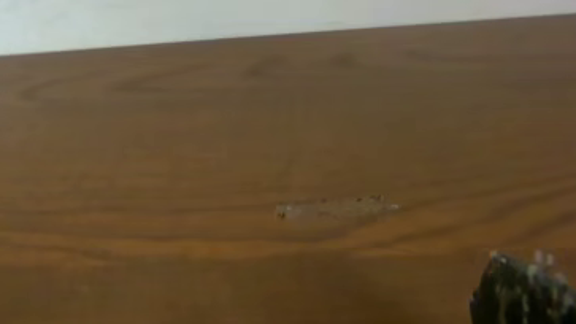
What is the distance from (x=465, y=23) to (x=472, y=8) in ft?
0.055

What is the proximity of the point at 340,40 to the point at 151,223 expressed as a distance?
1.078 feet

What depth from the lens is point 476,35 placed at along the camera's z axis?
0.583 metres

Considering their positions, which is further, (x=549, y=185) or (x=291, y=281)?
(x=549, y=185)

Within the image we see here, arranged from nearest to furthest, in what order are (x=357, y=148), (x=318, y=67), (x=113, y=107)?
(x=357, y=148)
(x=113, y=107)
(x=318, y=67)

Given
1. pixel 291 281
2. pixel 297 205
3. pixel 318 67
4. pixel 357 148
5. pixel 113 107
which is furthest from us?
pixel 318 67

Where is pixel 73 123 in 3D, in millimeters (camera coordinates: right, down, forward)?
(-200, -36, 456)

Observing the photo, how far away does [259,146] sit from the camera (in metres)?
0.423

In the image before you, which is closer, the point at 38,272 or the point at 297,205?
the point at 38,272

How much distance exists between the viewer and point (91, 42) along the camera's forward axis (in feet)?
1.912

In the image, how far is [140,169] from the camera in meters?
0.400

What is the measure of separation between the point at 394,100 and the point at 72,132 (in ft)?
0.957

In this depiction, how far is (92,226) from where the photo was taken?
349 mm

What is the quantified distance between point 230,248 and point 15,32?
1.394ft

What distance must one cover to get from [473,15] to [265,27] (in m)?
0.234

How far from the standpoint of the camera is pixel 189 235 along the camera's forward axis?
34.3 centimetres

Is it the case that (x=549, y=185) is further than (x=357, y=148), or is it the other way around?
(x=357, y=148)

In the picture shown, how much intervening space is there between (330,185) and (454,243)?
0.091m

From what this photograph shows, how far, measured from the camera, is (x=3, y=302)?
0.975ft

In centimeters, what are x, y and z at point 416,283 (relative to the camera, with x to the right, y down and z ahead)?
(7.2, 6.9, 31.5)

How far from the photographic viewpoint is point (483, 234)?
348mm

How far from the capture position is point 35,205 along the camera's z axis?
367 millimetres

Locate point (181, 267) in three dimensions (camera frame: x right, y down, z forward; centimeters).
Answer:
(-6.7, 6.6, 32.2)
